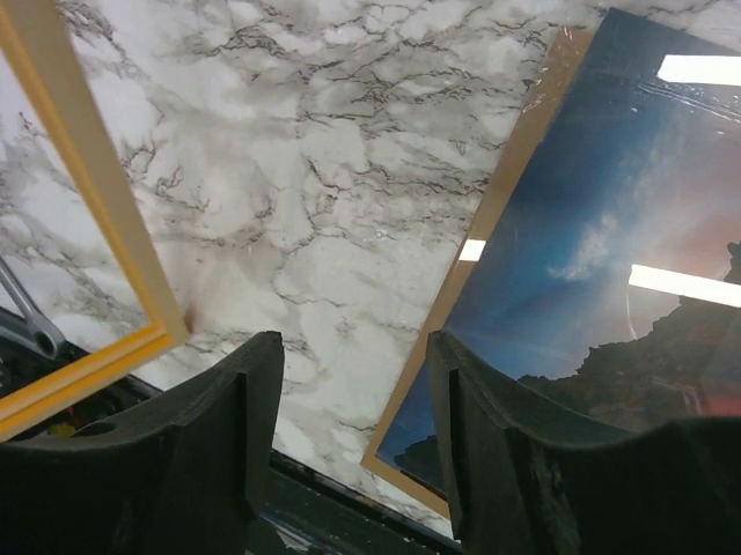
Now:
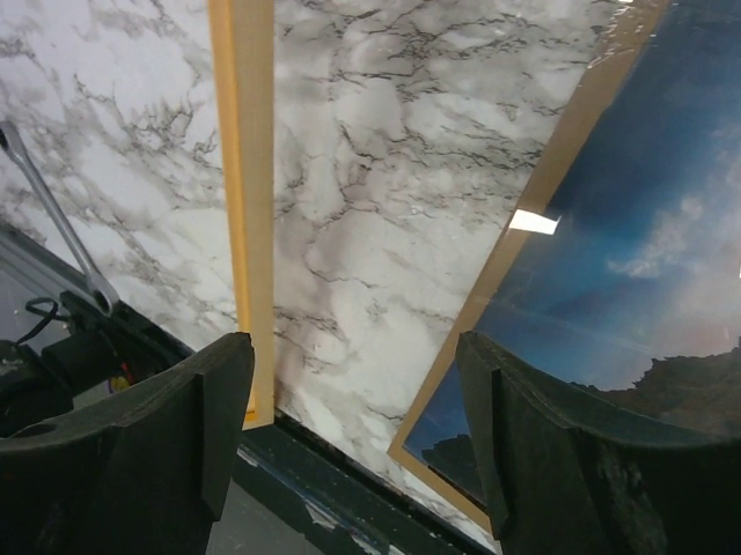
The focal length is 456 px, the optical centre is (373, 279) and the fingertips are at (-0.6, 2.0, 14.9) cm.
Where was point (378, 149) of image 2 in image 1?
[344, 181]
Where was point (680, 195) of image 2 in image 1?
[600, 212]
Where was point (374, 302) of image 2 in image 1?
[343, 320]
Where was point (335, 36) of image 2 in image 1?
[301, 82]
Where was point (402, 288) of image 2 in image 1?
[369, 305]
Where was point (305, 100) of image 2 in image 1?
[272, 137]
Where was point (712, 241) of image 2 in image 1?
[627, 246]
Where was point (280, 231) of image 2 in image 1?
[248, 260]
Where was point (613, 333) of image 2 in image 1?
[556, 328]
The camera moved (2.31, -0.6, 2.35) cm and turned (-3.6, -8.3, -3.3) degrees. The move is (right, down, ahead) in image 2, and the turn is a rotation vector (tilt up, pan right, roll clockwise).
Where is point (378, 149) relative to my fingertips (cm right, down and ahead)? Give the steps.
In image 1: (344, 181)
Lens distortion: small
With the camera's turn undone = (344, 181) rotated by (3.6, 8.3, 3.3) degrees = (417, 151)
Disparity in x = 417 − 378 = 39 px
Pixels from centre = 417 − 373 = 44 px
Depth = (focal length × move right − pixels from centre × move ahead) / disparity = (456 × 2.31 − 44 × 2.35) / 39 = (1053.36 − 103.4) / 39 = 949.96 / 39 = 24.4 cm
Right of the camera = (x − centre x) × depth / focal length = (378 − 373) × 24.4 / 456 = 0.3 cm
Down from the camera = (y − centre y) × depth / focal length = (149 − 279) × 24.4 / 456 = -7.0 cm
Offset = (right, down, depth) − fingertips = (0.3, -7.0, 24.4) − (-0.6, 2.0, 14.9) = (0.9, -9.0, 9.5) cm
Would closing now pinch that exact spot? no
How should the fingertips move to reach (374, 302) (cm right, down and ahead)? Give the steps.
In image 1: (343, 320)
Lens distortion: small
With the camera's turn undone = (343, 320) rotated by (3.6, 8.3, 3.3) degrees = (408, 291)
Disparity in x = 408 − 374 = 34 px
Pixels from centre = 408 − 373 = 35 px
Depth = (focal length × move right − pixels from centre × move ahead) / disparity = (456 × 2.31 − 35 × 2.35) / 34 = (1053.36 − 82.25) / 34 = 971.11 / 34 = 28.6 cm
Right of the camera = (x − centre x) × depth / focal length = (374 − 373) × 28.6 / 456 = 0.1 cm
Down from the camera = (y − centre y) × depth / focal length = (302 − 279) × 28.6 / 456 = 1.4 cm
Offset = (right, down, depth) − fingertips = (0.1, 1.4, 28.6) − (-0.6, 2.0, 14.9) = (0.7, -0.6, 13.7) cm
Would closing now pinch that exact spot? no
